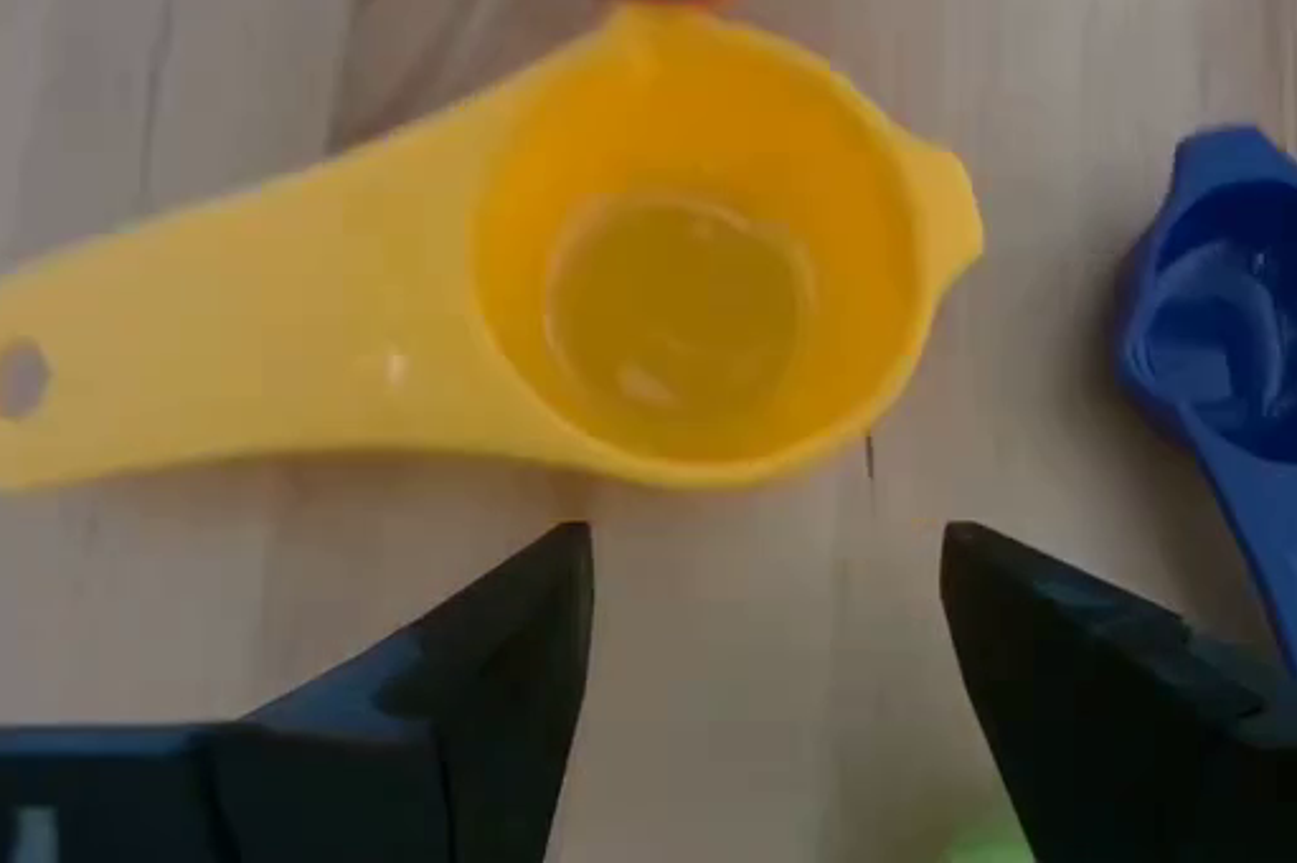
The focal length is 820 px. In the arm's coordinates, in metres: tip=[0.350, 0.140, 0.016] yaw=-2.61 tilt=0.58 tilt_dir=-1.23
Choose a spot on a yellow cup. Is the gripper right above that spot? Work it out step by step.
Yellow cup: pixel (686, 280)
Where the gripper would land: (743, 556)
Gap right in the image ≈ -0.011 m
Gap up in the image ≈ 0.046 m
Image right, in the arm's axes = (cos(yaw), sin(yaw)) = (cos(-2.61), sin(-2.61)) = (-0.862, -0.507)
Image up, in the arm's axes = (-sin(yaw), cos(yaw)) = (0.507, -0.862)
Move = gap right * image right + gap up * image up = -0.011 * (-0.862, -0.507) + 0.046 * (0.507, -0.862) = (0.033, -0.034) m
Target = tip + move = (0.350, 0.140) + (0.033, -0.034) = (0.383, 0.106) m
Distance to move = sqrt(0.033^2 + (-0.034)^2) = 0.047 m
Lined up (within 0.02 m)? 0.047 >= 0.02, so no
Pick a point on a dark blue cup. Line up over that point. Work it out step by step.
Dark blue cup: pixel (1283, 354)
Where the gripper would land: (743, 556)
Gap right in the image ≈ 0.100 m
Gap up in the image ≈ 0.038 m
Image right, in the arm's axes = (cos(yaw), sin(yaw)) = (cos(-2.61), sin(-2.61)) = (-0.862, -0.507)
Image up, in the arm's axes = (-sin(yaw), cos(yaw)) = (0.507, -0.862)
Move = gap right * image right + gap up * image up = 0.100 * (-0.862, -0.507) + 0.038 * (0.507, -0.862) = (-0.067, -0.083) m
Target = tip + move = (0.350, 0.140) + (-0.067, -0.083) = (0.283, 0.057) m
Distance to move = sqrt((-0.067)^2 + (-0.083)^2) = 0.107 m
Lined up before the move (within 0.02 m)? 0.107 >= 0.02, so no
